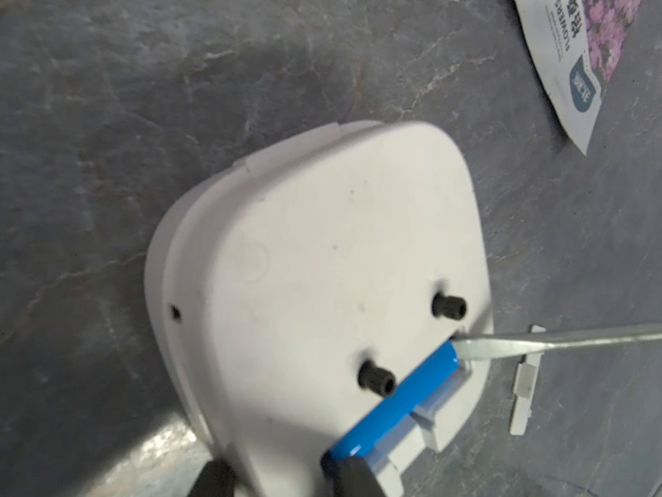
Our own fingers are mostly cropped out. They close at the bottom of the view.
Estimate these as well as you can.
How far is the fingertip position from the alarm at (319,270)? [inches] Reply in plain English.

Close to 1.9 inches.

